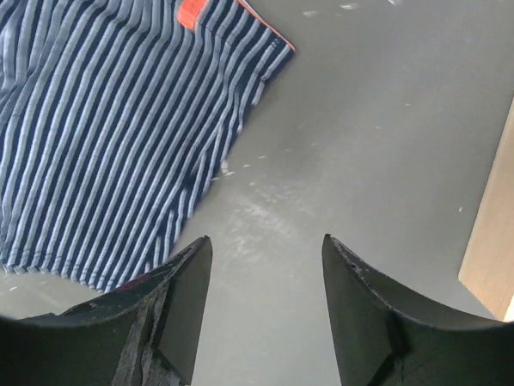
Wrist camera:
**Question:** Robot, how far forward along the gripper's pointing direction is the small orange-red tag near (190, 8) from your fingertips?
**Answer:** 127 millimeters along the approach axis.

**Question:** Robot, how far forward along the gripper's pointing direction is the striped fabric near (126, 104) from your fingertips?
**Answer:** 99 millimeters along the approach axis.

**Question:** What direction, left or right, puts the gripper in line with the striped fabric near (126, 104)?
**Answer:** For the striped fabric near (126, 104), it's left.

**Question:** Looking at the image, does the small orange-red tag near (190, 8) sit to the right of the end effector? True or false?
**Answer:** False

